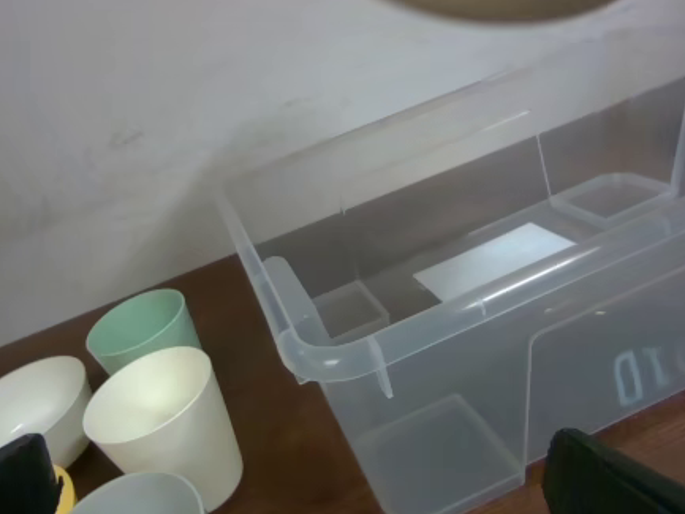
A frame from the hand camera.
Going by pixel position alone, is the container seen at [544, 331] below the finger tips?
No.
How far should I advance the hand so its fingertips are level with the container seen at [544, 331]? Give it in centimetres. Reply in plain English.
The forward offset of the container seen at [544, 331] from the gripper's fingertips along the tool axis is 11 centimetres.
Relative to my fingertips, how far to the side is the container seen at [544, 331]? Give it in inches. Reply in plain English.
Measured left/right from the fingertips, the container seen at [544, 331] sits 4 inches right.
